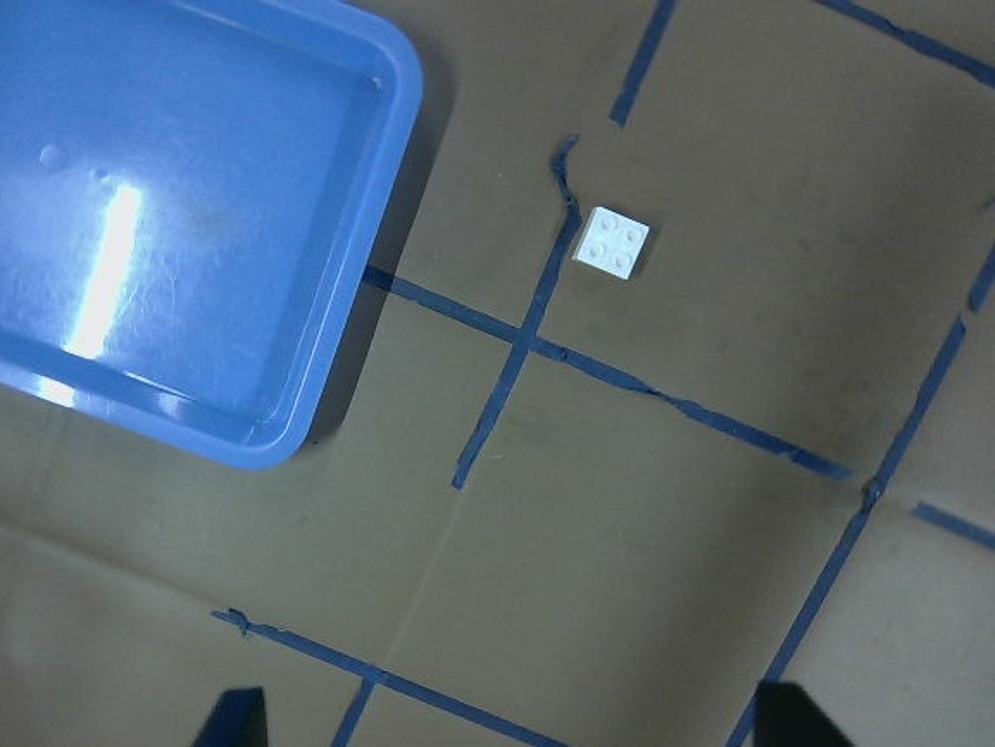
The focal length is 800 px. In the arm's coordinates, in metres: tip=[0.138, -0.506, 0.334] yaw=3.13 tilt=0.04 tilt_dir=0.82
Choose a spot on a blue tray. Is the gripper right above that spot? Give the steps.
Blue tray: pixel (142, 185)
Going straight down, the gripper lands at: (482, 440)
Offset right in the image ≈ -0.200 m
Offset up in the image ≈ 0.157 m
Image right, in the arm's axes = (cos(yaw), sin(yaw)) = (cos(3.13), sin(3.13)) = (-1.000, 0.012)
Image up, in the arm's axes = (-sin(yaw), cos(yaw)) = (-0.012, -1.000)
Move = offset right × image right + offset up × image up = -0.200 × (-1.000, 0.012) + 0.157 × (-0.012, -1.000) = (0.198, -0.159) m
Target = tip + move = (0.138, -0.506) + (0.198, -0.159) = (0.336, -0.665) m
Distance to move = √(0.198² + (-0.159)²) = 0.254 m
Lined up (within 0.02 m)? 0.254 ≥ 0.02, so no
